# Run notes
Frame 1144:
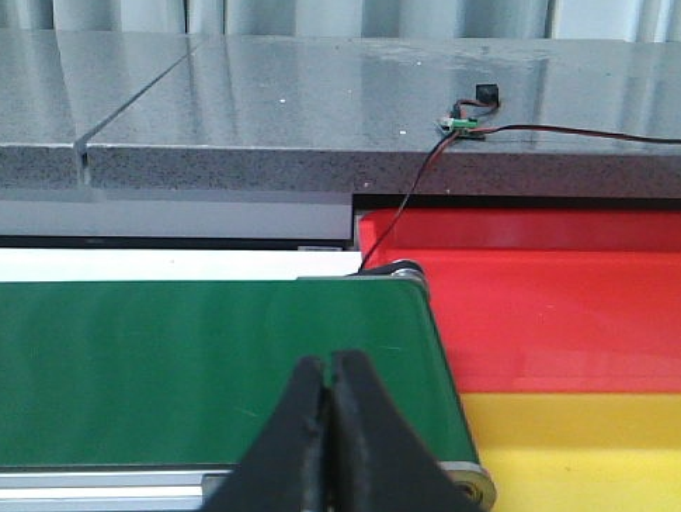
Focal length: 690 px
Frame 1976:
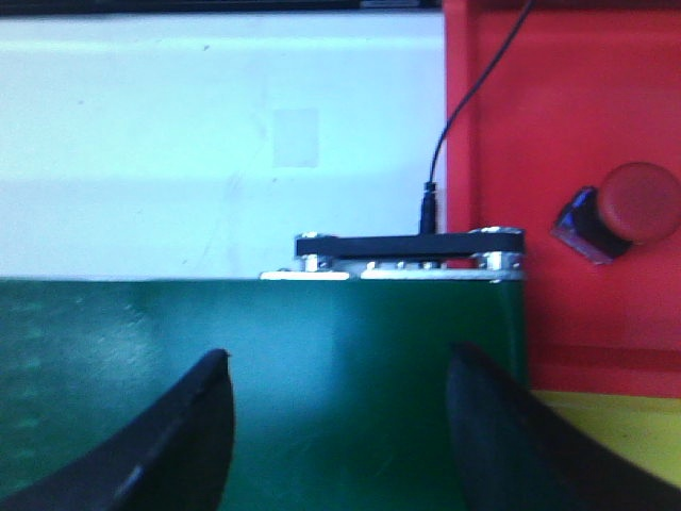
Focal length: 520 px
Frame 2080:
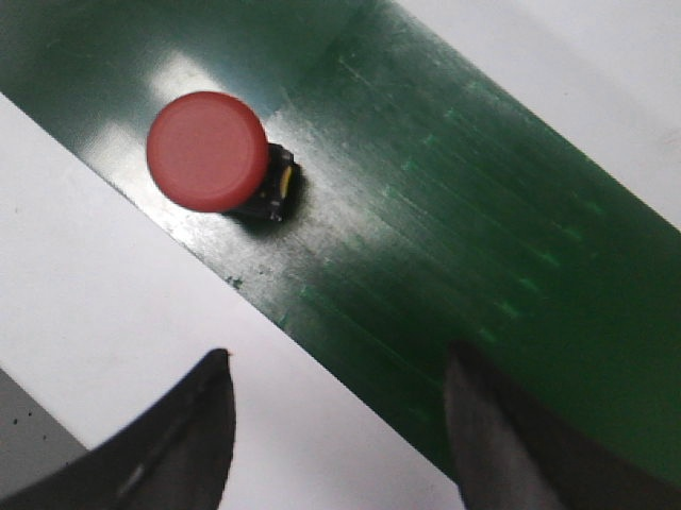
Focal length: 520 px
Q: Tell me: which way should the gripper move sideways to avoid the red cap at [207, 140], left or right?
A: Right.
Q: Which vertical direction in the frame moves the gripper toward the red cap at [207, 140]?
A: Up.
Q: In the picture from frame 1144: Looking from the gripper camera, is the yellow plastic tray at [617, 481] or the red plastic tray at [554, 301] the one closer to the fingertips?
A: The yellow plastic tray.
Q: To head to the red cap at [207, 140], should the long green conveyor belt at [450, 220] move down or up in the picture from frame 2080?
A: Up.
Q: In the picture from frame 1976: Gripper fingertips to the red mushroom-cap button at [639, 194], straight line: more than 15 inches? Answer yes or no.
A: No.
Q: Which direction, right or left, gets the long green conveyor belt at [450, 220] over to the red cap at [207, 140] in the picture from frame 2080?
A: Left.
